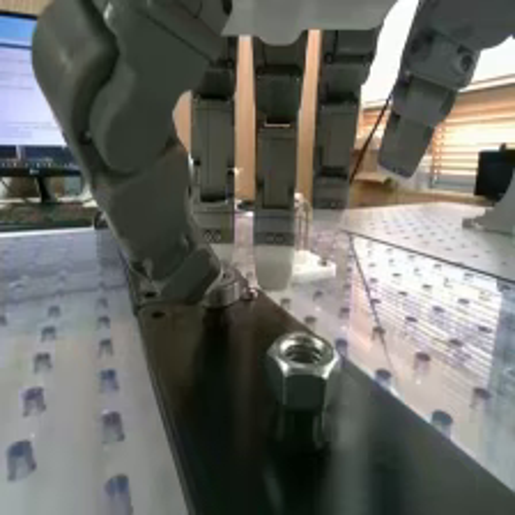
<question>From this photo, how wide is the hex nut at (302, 369)?
(A) 3.3 centimetres
(B) 1.9 centimetres</question>
<answer>(B)</answer>
<question>depth of the hex nut at (302, 369)
(A) 3.9 centimetres
(B) 8.1 centimetres
(C) 11.7 centimetres
(D) 5.6 centimetres</question>
<answer>(B)</answer>
